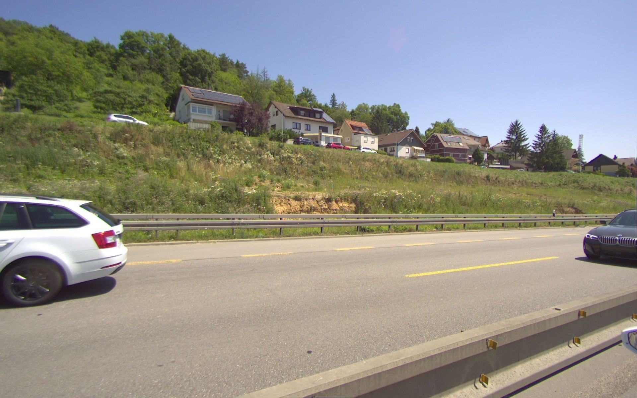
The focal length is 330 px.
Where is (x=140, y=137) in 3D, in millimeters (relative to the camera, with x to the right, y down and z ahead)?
(-15465, -5266, 28070)

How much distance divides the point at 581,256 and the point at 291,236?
939 centimetres

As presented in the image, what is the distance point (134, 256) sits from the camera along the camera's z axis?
16.6 ft

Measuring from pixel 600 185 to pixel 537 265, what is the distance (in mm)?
92791

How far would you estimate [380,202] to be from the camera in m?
21.7

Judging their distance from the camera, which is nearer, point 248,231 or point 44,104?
point 248,231

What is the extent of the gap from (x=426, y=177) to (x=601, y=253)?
143ft

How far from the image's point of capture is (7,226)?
4385 millimetres

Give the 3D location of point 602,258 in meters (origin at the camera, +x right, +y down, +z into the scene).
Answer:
(7.83, 1.53, 9.08)

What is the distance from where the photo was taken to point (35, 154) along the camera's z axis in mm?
20766

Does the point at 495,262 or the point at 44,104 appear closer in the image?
the point at 495,262

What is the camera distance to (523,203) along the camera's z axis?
31.9 metres

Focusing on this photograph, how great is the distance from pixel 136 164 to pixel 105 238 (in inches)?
889

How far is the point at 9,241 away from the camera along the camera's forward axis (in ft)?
14.1

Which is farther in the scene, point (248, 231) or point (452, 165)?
point (452, 165)

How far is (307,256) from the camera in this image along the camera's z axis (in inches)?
335

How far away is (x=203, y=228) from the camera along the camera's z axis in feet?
45.7

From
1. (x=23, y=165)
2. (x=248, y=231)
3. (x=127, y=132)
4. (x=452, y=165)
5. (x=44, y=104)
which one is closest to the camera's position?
(x=248, y=231)

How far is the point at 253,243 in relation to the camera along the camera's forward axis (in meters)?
10.8

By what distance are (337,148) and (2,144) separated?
119 ft

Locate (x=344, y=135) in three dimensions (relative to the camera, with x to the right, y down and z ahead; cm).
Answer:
(554, -1499, 7770)

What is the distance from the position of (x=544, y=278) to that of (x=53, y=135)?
1176 inches

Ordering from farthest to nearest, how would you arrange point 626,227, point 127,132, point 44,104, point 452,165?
point 452,165 > point 44,104 > point 127,132 > point 626,227
